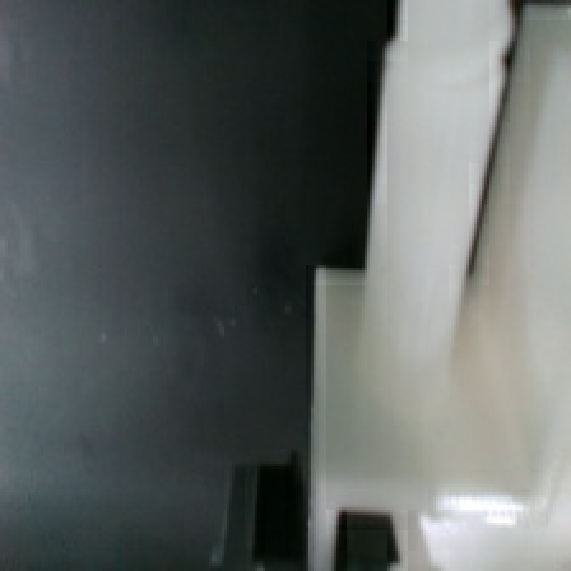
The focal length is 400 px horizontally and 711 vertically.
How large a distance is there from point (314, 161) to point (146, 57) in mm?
32

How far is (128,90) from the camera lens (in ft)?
0.243

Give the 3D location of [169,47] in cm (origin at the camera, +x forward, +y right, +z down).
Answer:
(7.1, -2.1, -2.3)

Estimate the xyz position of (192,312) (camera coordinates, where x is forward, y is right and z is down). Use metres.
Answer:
(0.091, -0.022, 0.004)

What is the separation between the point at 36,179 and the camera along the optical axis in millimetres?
82

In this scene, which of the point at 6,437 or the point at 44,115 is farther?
the point at 6,437

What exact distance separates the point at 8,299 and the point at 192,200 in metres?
0.048

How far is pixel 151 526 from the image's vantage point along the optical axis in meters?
0.120

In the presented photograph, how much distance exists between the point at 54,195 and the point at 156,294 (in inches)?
0.90

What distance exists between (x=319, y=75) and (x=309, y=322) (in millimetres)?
28

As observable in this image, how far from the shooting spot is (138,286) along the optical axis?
9.0 centimetres

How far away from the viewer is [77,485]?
4.53 inches

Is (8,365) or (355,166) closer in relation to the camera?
(355,166)

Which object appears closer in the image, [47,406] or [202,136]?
[202,136]

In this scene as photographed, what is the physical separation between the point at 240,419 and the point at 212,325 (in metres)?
0.018

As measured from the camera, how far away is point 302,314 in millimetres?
88

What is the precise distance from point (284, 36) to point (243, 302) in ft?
0.113

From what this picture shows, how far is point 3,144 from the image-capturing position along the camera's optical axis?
0.261 feet

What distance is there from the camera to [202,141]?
7.7 centimetres

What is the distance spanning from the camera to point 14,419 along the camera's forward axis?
0.107m

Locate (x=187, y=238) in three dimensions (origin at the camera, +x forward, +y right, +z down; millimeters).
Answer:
(84, -21, -5)
